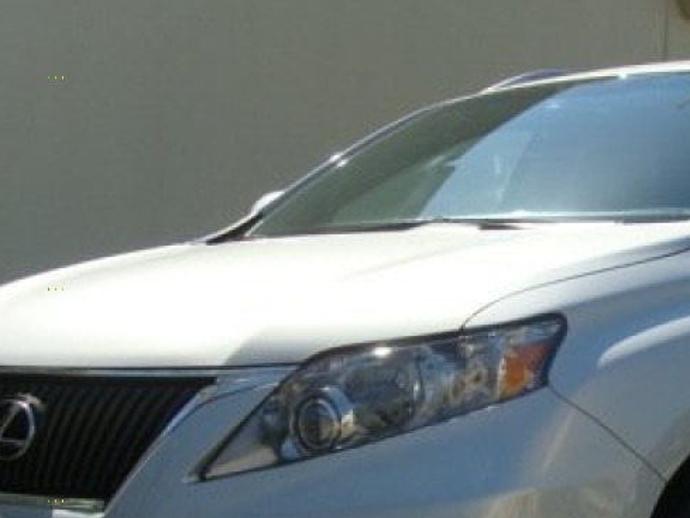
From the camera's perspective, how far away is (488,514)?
2.67 metres

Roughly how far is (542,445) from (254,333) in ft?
2.06

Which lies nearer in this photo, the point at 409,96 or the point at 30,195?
the point at 30,195

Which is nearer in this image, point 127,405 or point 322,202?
point 127,405

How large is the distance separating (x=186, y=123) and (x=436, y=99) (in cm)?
277

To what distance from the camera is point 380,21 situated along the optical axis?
13.3 metres

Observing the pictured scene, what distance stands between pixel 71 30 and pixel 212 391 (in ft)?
28.3

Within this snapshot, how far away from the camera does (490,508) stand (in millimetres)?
2669

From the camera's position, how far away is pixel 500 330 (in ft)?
9.34

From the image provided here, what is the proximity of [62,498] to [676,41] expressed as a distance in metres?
15.2

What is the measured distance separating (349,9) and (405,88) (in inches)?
39.2

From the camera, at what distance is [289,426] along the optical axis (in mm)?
2821

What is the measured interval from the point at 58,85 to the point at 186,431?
28.1 feet

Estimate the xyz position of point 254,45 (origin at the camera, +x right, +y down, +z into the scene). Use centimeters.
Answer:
(-74, -176, 1233)

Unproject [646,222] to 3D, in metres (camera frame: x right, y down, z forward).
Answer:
(0.74, -0.09, 3.55)

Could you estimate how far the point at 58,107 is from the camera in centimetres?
1110

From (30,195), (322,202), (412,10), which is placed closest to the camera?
(322,202)

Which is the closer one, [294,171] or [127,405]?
[127,405]

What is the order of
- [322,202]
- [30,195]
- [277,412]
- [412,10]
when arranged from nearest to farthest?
[277,412], [322,202], [30,195], [412,10]

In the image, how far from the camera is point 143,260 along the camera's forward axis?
3.94 meters

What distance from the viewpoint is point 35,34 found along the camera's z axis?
10.9 meters

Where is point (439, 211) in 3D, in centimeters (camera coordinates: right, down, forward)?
(26, -13, 405)

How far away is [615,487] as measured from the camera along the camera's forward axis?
110 inches
